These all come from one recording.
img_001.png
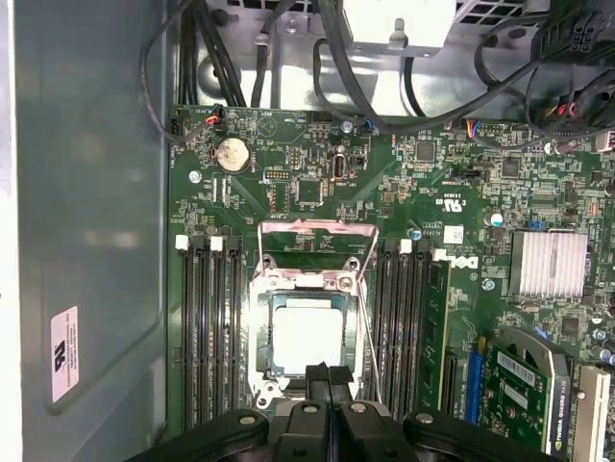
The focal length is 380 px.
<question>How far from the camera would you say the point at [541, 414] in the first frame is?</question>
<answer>The point at [541, 414] in the first frame sits about 7.7 in away.</answer>
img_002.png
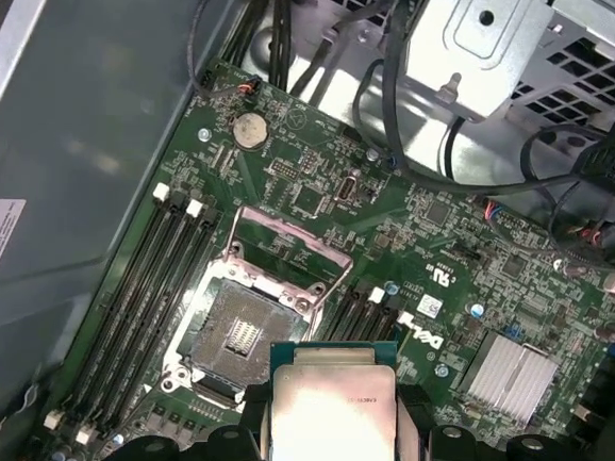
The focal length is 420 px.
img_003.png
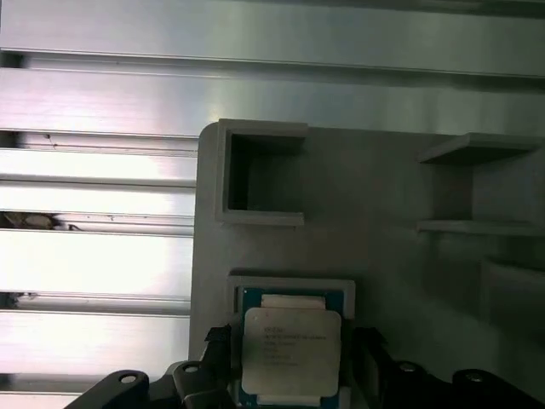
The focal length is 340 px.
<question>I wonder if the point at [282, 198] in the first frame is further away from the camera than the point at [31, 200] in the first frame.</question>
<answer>Yes.</answer>
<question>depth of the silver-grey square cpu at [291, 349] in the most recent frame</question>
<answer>About 5.7 in.</answer>
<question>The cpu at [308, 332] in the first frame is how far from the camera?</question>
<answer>9.7 in, roughly.</answer>
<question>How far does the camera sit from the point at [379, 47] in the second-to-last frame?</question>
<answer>10.6 in.</answer>
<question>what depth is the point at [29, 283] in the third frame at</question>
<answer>I'd say 6.5 in.</answer>
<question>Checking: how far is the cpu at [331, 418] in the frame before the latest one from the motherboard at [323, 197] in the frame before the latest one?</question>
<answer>Looks like 5.7 in.</answer>
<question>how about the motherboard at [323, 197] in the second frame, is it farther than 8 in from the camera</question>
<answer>Yes.</answer>
